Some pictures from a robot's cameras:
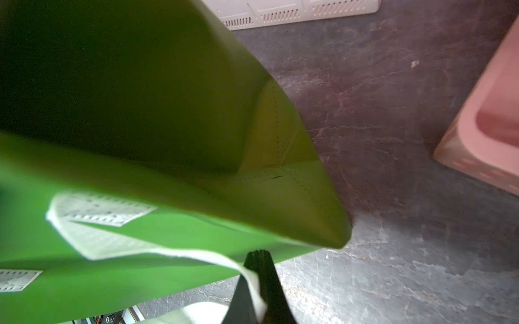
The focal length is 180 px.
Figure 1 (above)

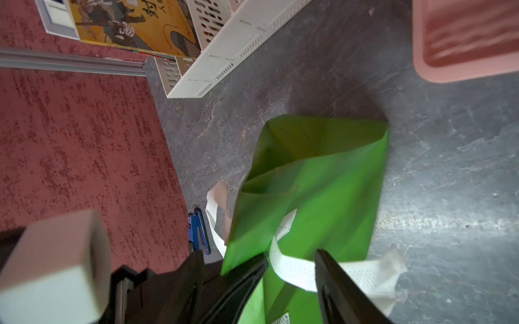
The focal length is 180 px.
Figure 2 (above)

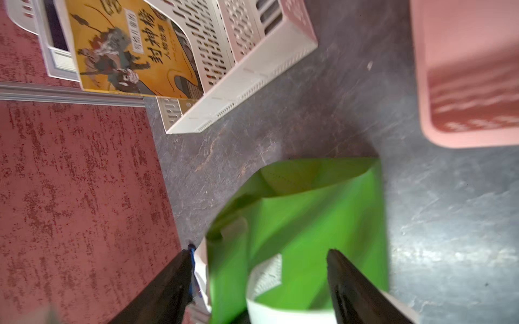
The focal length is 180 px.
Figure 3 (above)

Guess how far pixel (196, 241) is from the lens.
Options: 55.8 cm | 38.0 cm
55.8 cm
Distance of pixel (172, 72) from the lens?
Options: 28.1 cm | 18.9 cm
28.1 cm
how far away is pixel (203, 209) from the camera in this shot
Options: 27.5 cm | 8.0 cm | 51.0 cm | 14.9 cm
51.0 cm
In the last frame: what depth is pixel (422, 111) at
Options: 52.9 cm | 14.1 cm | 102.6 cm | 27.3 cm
14.1 cm
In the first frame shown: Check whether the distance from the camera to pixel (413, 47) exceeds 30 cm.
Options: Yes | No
No
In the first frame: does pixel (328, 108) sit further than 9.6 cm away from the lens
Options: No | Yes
Yes
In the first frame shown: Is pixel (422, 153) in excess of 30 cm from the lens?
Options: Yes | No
No
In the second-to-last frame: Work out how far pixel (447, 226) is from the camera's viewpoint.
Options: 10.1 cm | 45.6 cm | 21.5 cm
21.5 cm
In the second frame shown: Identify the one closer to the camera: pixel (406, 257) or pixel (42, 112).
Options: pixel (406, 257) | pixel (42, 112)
pixel (406, 257)
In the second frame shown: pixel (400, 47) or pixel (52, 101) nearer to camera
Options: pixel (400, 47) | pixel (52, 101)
pixel (400, 47)
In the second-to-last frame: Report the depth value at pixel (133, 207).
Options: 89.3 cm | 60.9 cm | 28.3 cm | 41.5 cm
60.9 cm
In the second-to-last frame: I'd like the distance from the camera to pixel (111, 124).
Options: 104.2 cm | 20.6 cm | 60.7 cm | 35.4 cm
60.7 cm
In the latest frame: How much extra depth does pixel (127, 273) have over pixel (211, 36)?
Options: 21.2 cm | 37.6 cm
21.2 cm
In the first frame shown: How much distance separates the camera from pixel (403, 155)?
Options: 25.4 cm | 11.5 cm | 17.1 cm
17.1 cm
